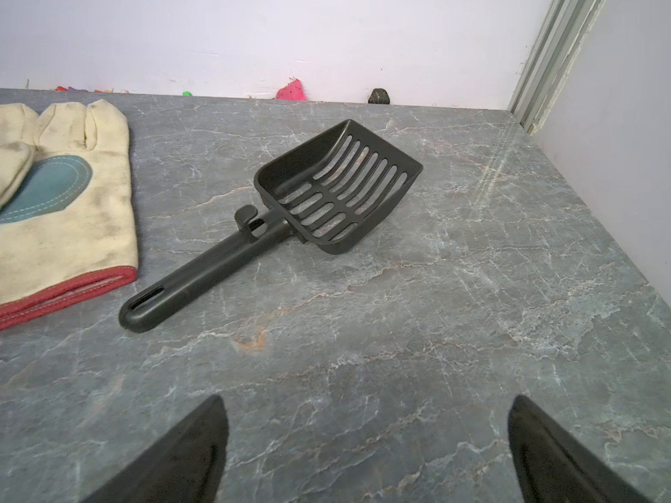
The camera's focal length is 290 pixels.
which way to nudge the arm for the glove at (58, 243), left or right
left
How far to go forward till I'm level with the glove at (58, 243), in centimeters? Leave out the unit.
11.4
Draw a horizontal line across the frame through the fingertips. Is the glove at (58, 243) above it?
yes
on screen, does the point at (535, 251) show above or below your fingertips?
above
